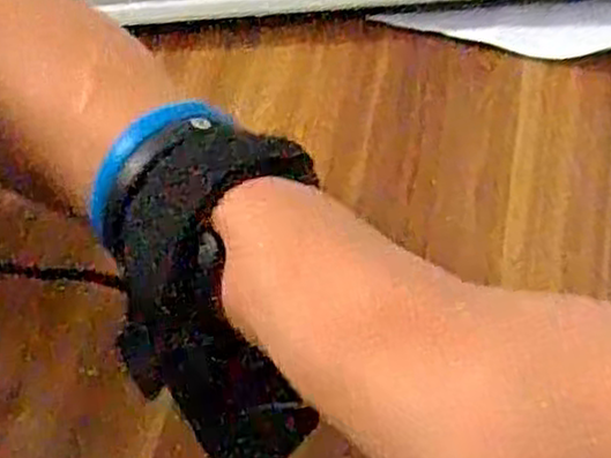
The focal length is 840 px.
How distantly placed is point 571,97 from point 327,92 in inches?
5.33

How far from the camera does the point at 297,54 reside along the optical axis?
0.446 meters

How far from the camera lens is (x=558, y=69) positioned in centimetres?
47.4

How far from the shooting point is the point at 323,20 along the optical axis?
1.525ft

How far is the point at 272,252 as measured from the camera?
20.5 centimetres

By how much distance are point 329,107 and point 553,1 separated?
0.512 feet

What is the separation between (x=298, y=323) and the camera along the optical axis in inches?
7.64

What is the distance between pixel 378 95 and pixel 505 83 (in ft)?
0.229

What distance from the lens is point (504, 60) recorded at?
0.467 meters

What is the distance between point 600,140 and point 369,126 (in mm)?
125

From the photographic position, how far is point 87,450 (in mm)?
331

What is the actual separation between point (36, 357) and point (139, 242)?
11.9 cm

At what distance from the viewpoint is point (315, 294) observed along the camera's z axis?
197 millimetres

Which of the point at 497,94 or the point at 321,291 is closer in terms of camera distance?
the point at 321,291

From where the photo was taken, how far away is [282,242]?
207 millimetres

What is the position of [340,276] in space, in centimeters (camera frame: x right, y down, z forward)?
(0.8, 1.1, 20.0)

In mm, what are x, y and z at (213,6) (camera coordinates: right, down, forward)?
(-49, -119, 437)

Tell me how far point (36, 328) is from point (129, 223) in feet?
0.401

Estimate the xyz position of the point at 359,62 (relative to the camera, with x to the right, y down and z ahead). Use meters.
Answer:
(0.029, -0.091, 0.457)
